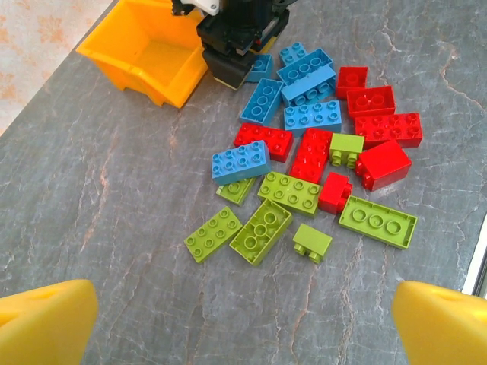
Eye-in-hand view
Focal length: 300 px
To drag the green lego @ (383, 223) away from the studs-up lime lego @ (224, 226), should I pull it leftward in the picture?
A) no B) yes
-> A
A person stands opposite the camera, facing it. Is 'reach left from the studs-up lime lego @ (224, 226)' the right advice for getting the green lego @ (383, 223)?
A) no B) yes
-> B
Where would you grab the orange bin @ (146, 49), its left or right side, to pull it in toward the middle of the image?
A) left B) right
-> B
